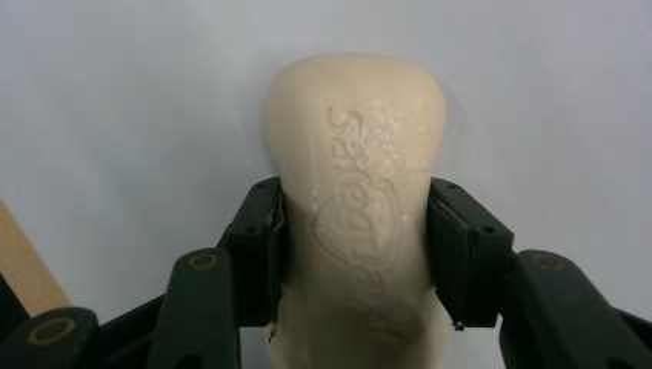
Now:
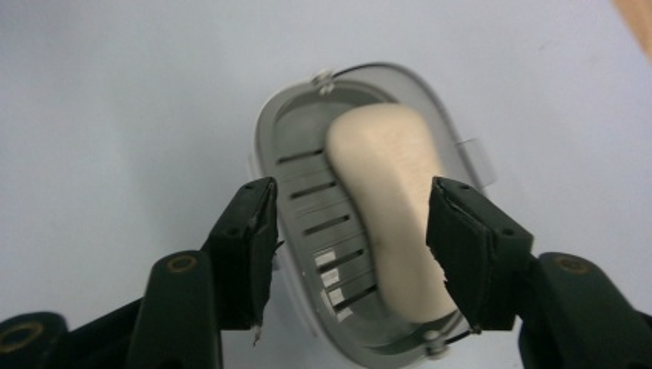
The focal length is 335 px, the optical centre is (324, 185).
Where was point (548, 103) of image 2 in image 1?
out of view
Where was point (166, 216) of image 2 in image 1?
out of view
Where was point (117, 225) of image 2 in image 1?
out of view
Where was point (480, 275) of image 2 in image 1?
on the gripper
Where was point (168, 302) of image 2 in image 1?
on the gripper
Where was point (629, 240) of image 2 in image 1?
out of view
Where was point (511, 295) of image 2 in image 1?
on the gripper
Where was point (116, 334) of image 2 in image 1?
on the gripper
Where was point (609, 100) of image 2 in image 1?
out of view
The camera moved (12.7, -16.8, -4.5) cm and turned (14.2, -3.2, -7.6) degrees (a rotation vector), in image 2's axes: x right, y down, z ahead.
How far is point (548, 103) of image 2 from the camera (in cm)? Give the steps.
Same point in image 1: out of view, so can't triangulate
Estimated depth ≈ 19.9 cm
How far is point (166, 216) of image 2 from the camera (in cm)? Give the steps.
Same point in image 1: out of view, so can't triangulate
Estimated depth ≈ 18.8 cm
